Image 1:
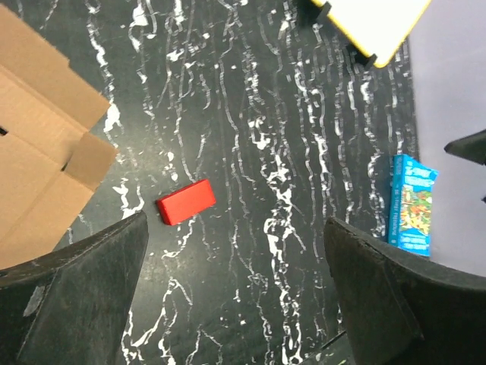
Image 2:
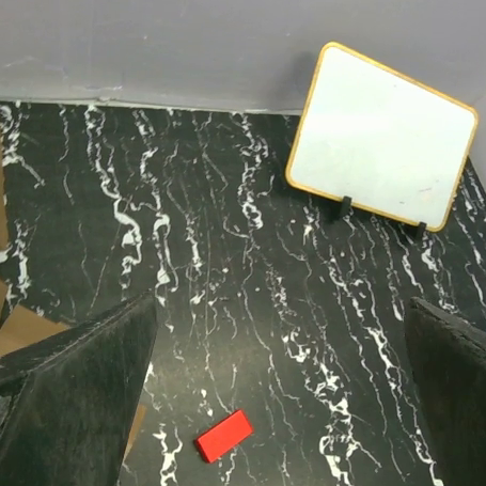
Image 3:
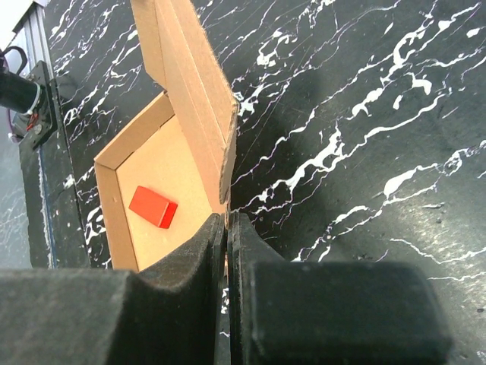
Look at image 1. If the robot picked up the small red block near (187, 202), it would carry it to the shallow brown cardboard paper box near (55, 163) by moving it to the left in the frame.
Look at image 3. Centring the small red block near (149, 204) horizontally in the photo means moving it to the right.
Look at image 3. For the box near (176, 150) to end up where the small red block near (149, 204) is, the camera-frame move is 2.6cm left, 6.1cm down and 1.5cm back.
